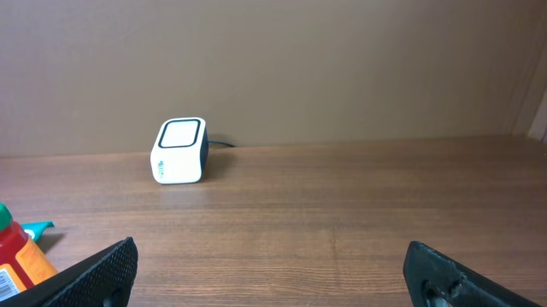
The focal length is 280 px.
Q1. What's the camera depth reading for the spot at (94, 104) in cm? Round it. Number only.
A1. 61

Q2. How far is the spot at (243, 179) from where the picture was taken in cm? Round it. Number only.
A2. 51

Q3. i need the depth for the spot at (107, 159)
Use cm. Round it. Number only.
A3. 63

Q4. Check whether the spot at (134, 67) lies at a greater depth than the spot at (261, 207). Answer yes or no.
A4. yes

Q5. how far away is the spot at (465, 119) from the camera in this shot
Use cm. Round it. Number only.
A5. 62

